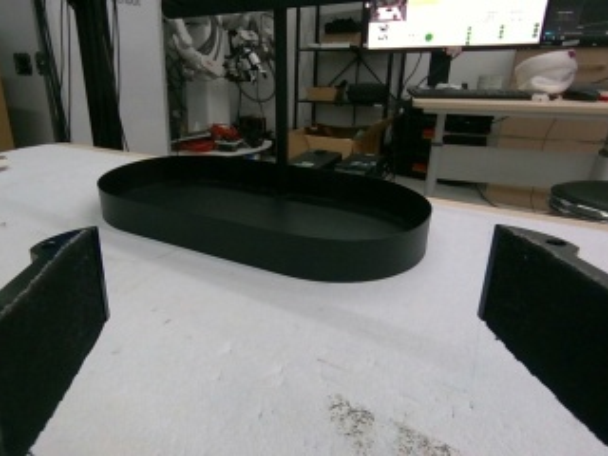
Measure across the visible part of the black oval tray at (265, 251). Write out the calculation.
True span ≈ 25.5 cm
Opposite edges: (99, 193), (427, 241)
Span in pixels = √((427 - 99)² + (241 - 193)²) = 331 px
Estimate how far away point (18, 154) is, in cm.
62.4
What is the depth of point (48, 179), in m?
0.495
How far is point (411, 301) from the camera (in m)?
0.241
